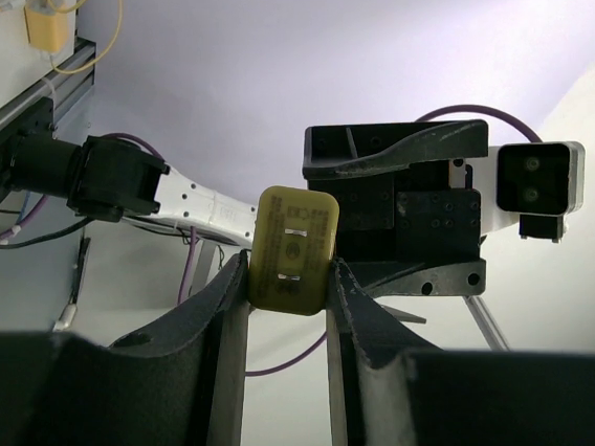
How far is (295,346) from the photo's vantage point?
132.0 cm

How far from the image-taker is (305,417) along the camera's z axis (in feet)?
5.195

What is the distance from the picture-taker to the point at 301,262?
132 millimetres

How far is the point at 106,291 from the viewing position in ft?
3.612

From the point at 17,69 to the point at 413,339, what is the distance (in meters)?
0.502

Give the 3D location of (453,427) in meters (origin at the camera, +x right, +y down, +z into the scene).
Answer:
(0.011, 0.015, 0.030)

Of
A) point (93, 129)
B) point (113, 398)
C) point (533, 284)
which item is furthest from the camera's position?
point (533, 284)

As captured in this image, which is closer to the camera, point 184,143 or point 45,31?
point 45,31

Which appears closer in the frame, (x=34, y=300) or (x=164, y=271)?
(x=34, y=300)

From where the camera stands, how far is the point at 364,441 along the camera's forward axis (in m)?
0.064

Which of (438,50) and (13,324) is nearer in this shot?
(13,324)

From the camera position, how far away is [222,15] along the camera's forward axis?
0.634 meters

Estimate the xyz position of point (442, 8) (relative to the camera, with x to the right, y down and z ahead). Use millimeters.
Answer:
(237, -349, 650)

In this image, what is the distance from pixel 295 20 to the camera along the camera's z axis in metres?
0.645

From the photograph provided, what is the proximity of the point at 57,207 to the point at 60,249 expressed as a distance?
11.5cm

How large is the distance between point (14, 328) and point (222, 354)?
2.172ft

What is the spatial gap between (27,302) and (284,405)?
110.2 centimetres

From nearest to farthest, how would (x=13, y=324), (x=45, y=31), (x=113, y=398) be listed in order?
(x=113, y=398) → (x=45, y=31) → (x=13, y=324)

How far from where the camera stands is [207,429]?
7.9 centimetres

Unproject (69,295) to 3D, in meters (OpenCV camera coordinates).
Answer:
(-0.500, 0.160, 0.911)

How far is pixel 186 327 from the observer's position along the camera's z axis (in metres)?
0.083

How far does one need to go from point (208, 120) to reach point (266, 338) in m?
0.773

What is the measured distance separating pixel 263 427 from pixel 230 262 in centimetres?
166.9
